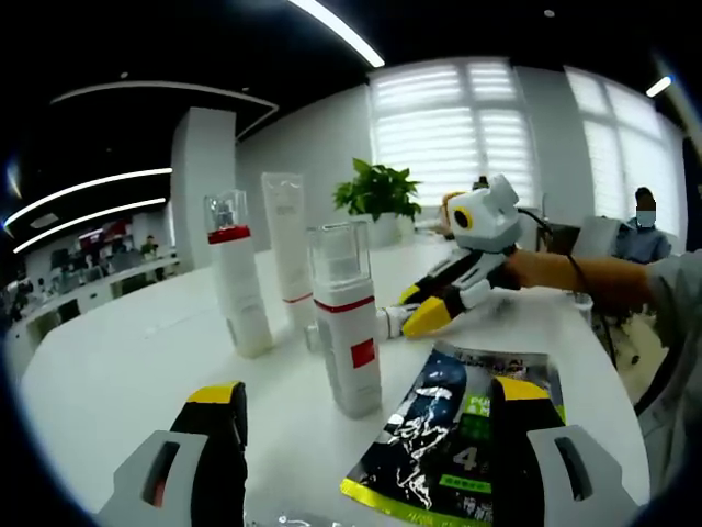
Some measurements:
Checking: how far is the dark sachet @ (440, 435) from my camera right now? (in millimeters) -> ~108 millimeters
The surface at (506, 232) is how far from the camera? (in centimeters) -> ~20.6 centimeters
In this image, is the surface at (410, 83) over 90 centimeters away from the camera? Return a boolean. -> True
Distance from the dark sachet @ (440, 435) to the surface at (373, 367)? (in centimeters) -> ~6.0 centimeters
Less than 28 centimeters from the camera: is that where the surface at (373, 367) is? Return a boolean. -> True
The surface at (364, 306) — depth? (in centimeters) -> ~11.9 centimeters
